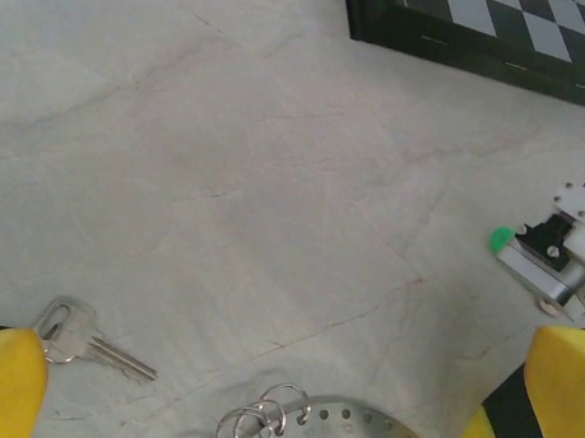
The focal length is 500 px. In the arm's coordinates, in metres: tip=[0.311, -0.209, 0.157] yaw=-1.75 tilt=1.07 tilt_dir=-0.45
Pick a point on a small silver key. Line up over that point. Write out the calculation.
Small silver key: at (91, 338)
Going straight down, the gripper lands at: (134, 417)
Gap right in the picture: about -0.022 m
Gap up in the picture: about 0.030 m
Picture right, in the arm's axes = (cos(yaw), sin(yaw)) = (cos(-1.75), sin(-1.75)) = (-0.178, -0.984)
Picture up, in the arm's axes = (-sin(yaw), cos(yaw)) = (0.984, -0.178)
Move = gap right * picture right + gap up * picture up = -0.022 * (-0.178, -0.984) + 0.030 * (0.984, -0.178) = (0.033, 0.016) m
Goal = tip + move = (0.311, -0.209) + (0.033, 0.016) = (0.344, -0.193) m
Length of the move = sqrt(0.033^2 + 0.016^2) = 0.037 m
Lined up already (within 0.02 m)? 0.037 >= 0.02, so no
